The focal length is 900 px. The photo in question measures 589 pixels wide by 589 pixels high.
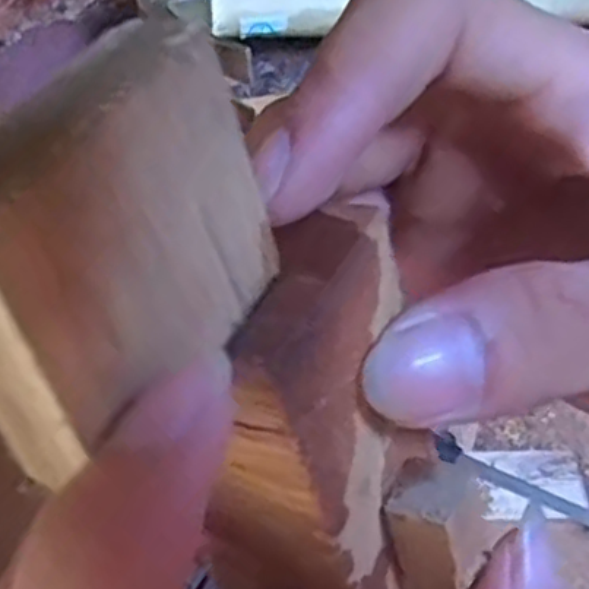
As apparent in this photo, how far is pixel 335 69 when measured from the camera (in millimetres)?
132

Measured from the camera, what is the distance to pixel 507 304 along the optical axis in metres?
0.14

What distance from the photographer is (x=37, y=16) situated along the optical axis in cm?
38.5

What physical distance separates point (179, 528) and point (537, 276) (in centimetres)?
7.5

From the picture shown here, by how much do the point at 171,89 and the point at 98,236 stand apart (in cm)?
1.9

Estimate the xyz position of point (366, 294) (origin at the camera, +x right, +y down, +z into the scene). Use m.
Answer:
(0.010, 0.000, 0.127)

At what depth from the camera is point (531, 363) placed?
13.5 centimetres

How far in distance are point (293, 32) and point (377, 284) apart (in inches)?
9.23

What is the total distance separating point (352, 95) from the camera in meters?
0.13

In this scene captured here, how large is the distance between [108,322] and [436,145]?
0.351 ft

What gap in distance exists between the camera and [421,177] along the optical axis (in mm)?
186

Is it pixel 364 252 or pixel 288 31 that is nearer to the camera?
pixel 364 252

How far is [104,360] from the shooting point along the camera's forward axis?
9.0 centimetres

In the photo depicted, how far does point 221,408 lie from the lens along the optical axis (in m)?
0.09

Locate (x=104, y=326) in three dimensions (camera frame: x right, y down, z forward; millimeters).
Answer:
(-19, 3, 90)

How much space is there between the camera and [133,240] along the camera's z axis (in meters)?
0.09

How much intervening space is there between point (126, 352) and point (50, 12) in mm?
334

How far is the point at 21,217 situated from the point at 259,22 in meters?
0.28

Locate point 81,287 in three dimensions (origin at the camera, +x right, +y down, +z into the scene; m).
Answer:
(-0.021, -0.001, 0.086)
